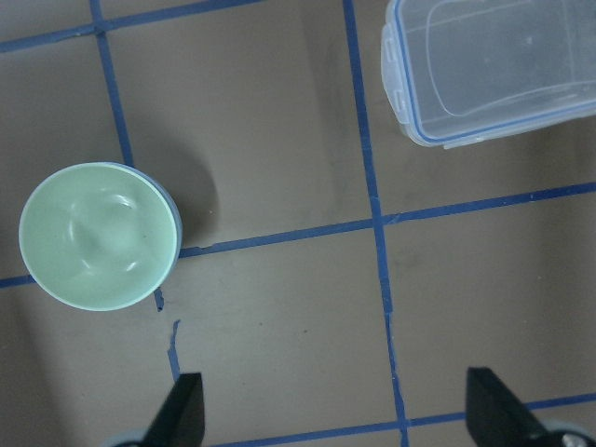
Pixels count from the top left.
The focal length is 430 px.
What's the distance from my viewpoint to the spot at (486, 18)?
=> 34 cm
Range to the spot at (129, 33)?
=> 43 cm
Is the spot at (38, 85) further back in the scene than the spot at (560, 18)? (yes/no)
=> Yes
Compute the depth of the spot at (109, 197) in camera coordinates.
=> 44 cm
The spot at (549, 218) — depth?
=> 45 cm
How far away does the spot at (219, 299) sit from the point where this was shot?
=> 48 cm
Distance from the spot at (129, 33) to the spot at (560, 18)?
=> 38 cm
